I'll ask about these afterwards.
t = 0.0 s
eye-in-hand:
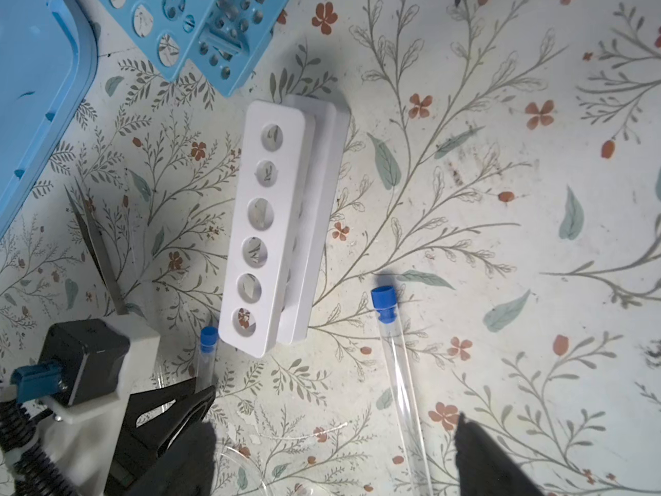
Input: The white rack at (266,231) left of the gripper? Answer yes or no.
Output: Yes
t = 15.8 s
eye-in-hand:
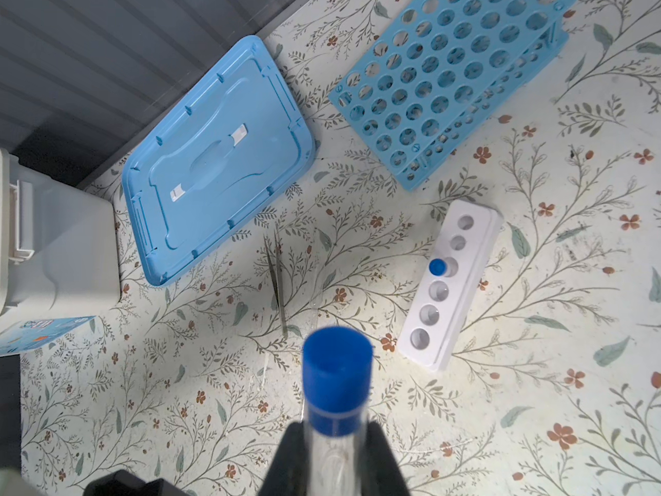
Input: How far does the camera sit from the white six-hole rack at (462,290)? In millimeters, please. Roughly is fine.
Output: About 300mm
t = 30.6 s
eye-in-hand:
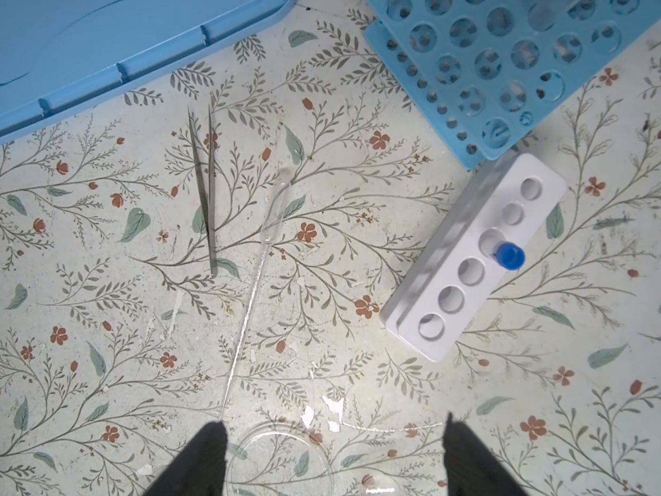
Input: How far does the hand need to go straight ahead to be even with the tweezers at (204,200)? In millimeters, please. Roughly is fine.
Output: About 215mm
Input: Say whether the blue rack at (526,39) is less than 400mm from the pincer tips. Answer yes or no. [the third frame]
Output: Yes
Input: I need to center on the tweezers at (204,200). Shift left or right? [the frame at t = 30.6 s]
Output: Left
